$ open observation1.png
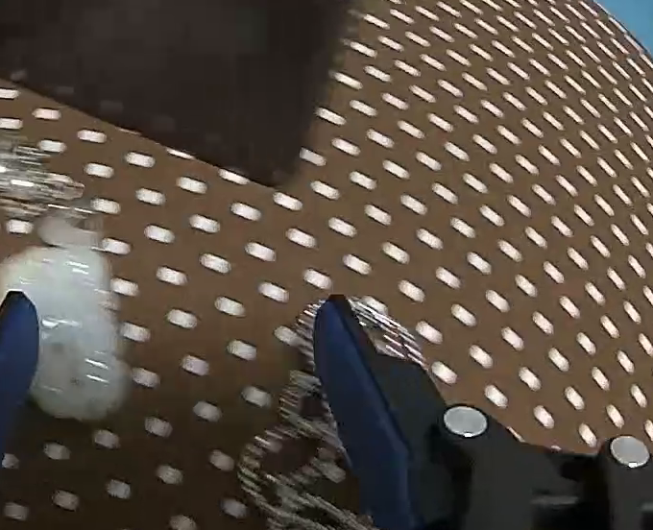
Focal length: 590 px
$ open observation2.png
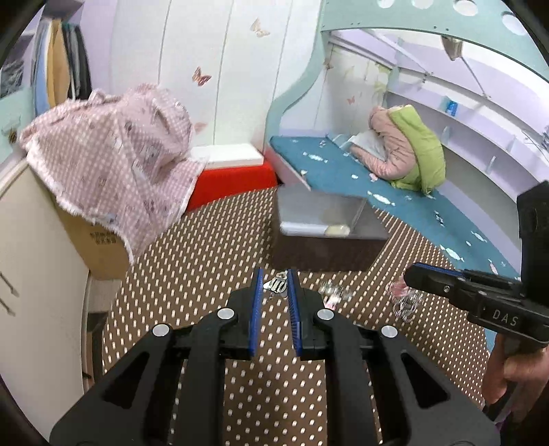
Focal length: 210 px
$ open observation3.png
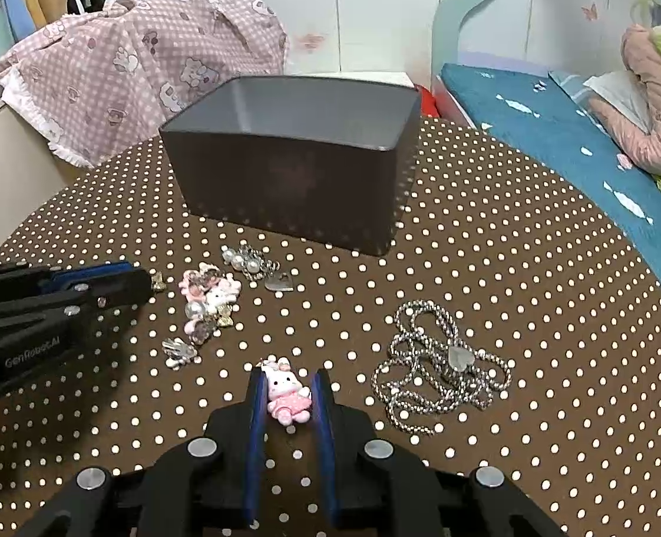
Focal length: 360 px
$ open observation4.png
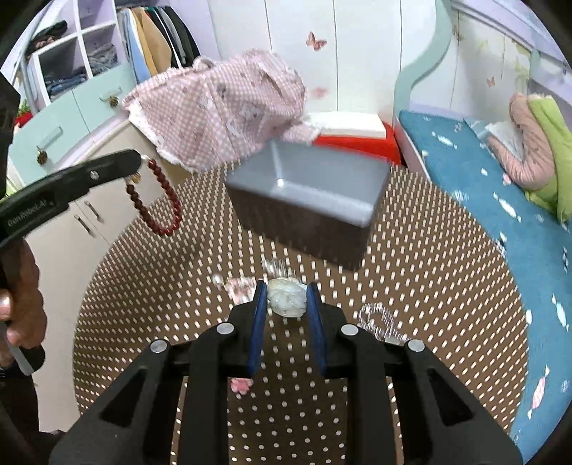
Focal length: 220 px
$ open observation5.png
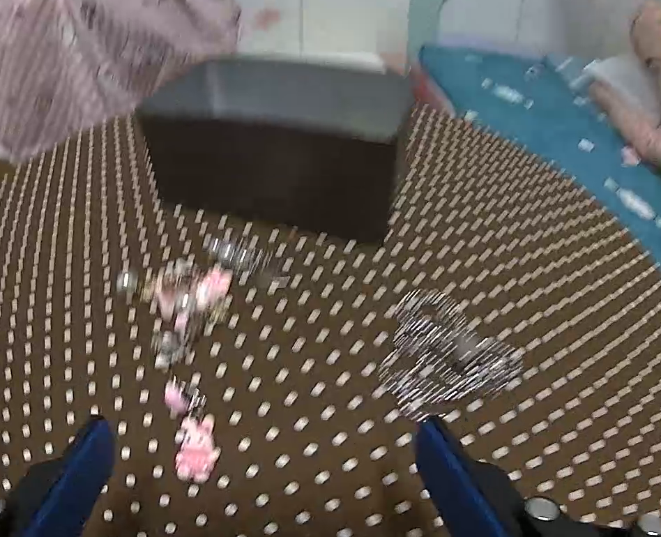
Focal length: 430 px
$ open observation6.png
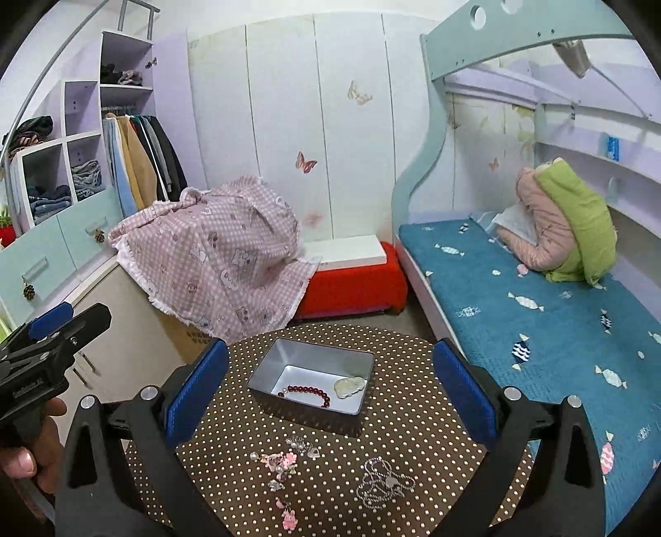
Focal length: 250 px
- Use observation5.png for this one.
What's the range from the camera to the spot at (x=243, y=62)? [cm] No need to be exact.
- Estimated at 27cm.
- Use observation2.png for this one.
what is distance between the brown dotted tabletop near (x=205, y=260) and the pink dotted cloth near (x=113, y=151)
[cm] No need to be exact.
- It comes to 57cm.
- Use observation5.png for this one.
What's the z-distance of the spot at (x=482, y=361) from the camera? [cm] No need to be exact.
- It's roughly 19cm from the lens.
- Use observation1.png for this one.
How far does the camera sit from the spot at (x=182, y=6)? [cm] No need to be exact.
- Roughly 11cm from the viewpoint.
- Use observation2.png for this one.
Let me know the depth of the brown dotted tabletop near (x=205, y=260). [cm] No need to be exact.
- Maybe 26cm.
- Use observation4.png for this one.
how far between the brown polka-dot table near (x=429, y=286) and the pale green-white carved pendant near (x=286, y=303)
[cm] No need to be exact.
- About 15cm, straight-line.
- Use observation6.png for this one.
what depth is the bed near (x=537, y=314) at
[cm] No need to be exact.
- Maybe 73cm.
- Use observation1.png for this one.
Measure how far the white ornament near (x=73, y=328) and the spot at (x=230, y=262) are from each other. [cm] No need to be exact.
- The distance is about 4cm.
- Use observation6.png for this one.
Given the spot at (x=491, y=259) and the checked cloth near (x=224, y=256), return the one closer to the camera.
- The checked cloth near (x=224, y=256) is closer to the camera.
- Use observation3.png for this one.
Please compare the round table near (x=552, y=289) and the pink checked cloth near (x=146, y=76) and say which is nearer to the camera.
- The round table is closer.
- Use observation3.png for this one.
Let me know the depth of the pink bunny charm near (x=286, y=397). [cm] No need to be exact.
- The camera is 14cm from the pink bunny charm near (x=286, y=397).
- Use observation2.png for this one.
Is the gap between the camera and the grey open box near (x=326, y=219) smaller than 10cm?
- no
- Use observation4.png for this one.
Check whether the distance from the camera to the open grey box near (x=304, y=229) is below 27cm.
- yes
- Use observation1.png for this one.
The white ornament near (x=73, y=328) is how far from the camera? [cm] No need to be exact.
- I'd estimate 13cm.
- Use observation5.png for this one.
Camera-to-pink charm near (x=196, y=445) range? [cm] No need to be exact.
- I'd say 15cm.
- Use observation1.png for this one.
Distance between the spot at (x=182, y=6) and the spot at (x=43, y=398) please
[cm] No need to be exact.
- It comes to 9cm.
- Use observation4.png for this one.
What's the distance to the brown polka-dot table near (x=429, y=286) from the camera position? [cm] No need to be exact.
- The brown polka-dot table near (x=429, y=286) sits about 18cm away.
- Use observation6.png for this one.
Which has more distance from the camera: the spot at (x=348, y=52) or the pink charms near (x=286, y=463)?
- That's the spot at (x=348, y=52).
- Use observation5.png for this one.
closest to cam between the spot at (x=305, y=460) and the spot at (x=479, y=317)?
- That's the spot at (x=305, y=460).
